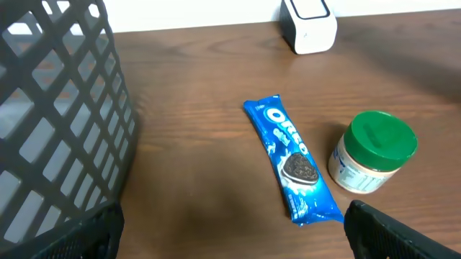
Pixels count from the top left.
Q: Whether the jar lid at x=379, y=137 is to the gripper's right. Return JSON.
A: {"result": true}
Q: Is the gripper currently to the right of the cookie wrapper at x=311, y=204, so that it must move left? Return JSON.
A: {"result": false}
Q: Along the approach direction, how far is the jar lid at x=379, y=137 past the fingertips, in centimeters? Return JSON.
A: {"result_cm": 14.1}
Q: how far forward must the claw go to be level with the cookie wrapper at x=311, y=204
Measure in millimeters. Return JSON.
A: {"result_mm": 123}
